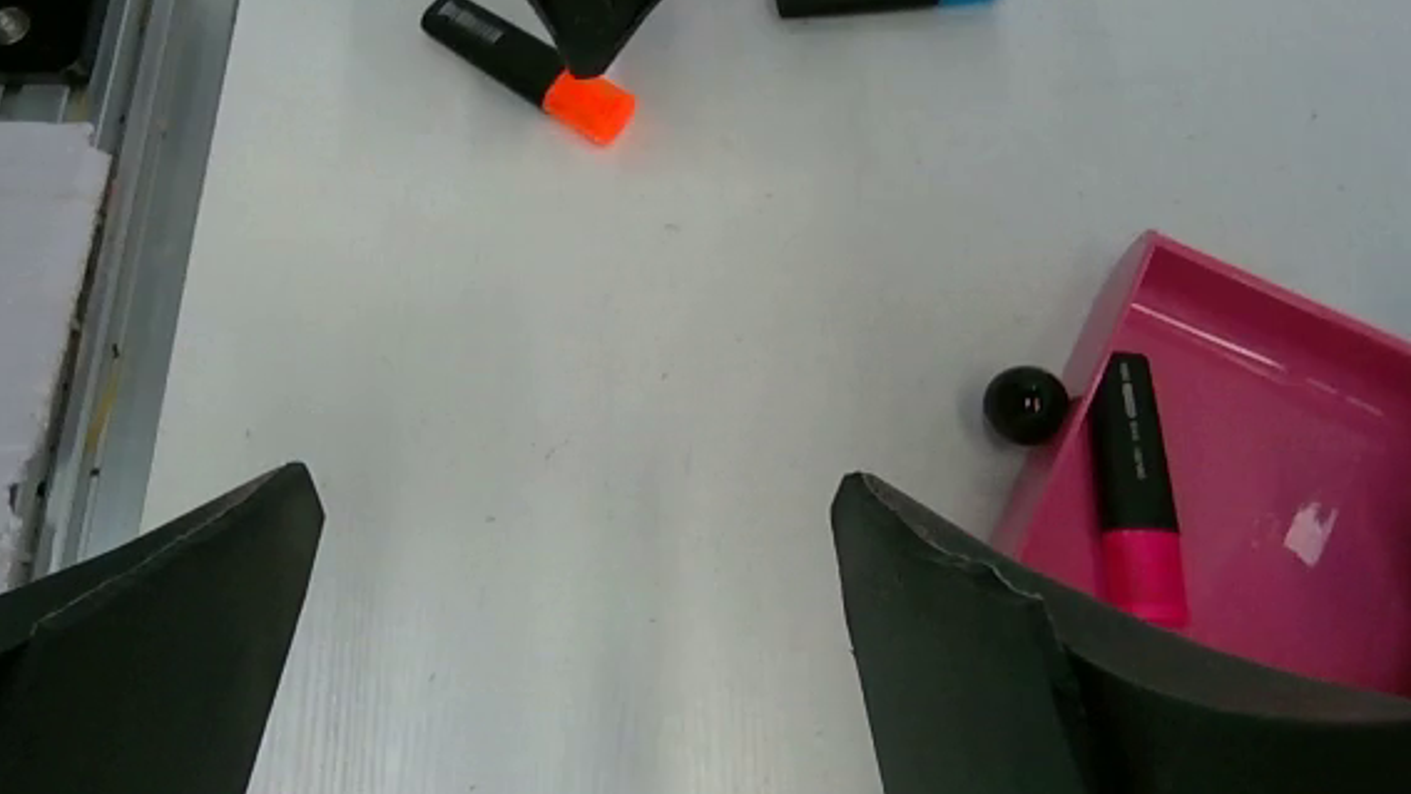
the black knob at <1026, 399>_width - 0.029m
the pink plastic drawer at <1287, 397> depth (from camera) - 0.385m
